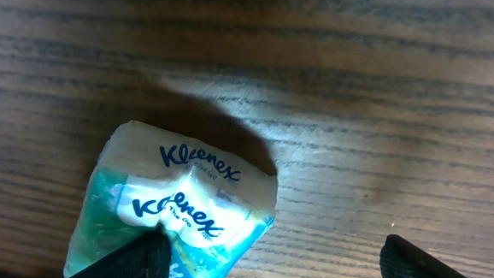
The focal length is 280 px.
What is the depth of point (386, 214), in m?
0.109
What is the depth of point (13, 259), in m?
0.126
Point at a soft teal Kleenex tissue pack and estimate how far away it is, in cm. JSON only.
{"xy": [169, 181], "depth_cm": 7.7}
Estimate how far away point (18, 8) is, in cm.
6.6
